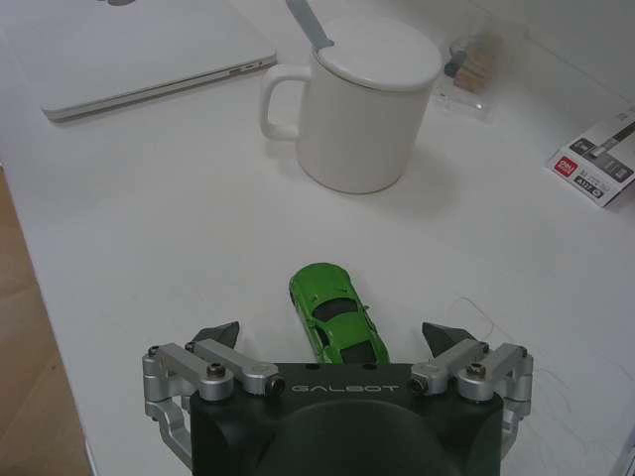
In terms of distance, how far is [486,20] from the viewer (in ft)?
1.586

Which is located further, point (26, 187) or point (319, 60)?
point (26, 187)

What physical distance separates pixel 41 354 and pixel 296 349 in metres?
0.983

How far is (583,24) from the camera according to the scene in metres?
0.437

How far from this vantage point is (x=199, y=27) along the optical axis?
1.290 ft

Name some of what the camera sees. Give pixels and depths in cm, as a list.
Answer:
- toy car (339, 313): 22.1 cm
- mug (356, 102): 24.0 cm

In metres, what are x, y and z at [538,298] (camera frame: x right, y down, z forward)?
(0.155, 0.040, 0.266)

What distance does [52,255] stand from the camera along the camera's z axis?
0.243 m

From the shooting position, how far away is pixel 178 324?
0.745 ft

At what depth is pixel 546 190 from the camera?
33.0 cm

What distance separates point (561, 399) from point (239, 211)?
0.774 ft

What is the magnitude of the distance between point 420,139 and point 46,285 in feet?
1.009

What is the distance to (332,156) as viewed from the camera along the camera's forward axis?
27.8 centimetres

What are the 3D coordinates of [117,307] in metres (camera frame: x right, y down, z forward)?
(-0.116, 0.040, 0.228)

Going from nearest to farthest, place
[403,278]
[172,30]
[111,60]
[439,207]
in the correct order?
[403,278], [439,207], [111,60], [172,30]

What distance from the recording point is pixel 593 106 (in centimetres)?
41.5

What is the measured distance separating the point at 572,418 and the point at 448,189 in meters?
0.178

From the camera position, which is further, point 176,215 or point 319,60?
point 176,215
